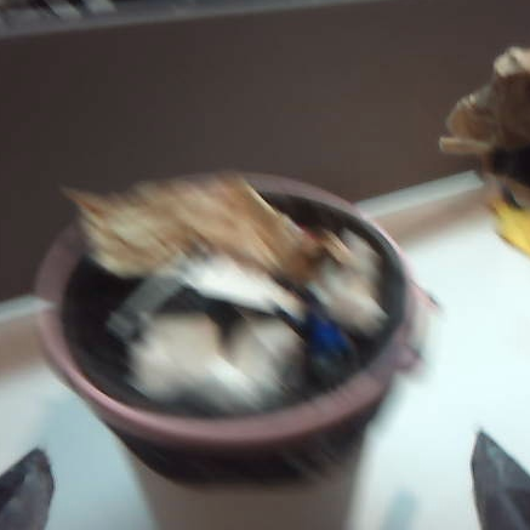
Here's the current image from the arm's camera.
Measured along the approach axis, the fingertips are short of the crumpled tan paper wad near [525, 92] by 14.3 centimetres.
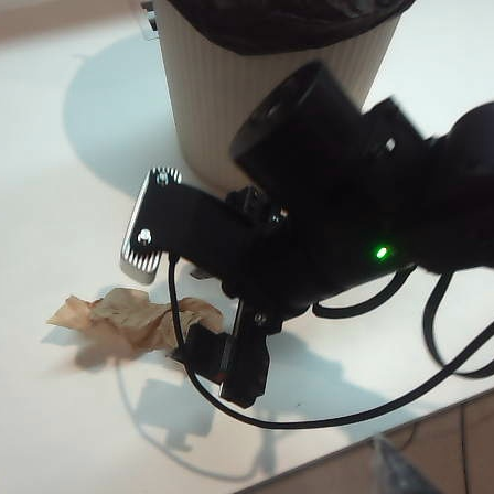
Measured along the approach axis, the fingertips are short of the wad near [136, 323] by 28.9 centimetres.
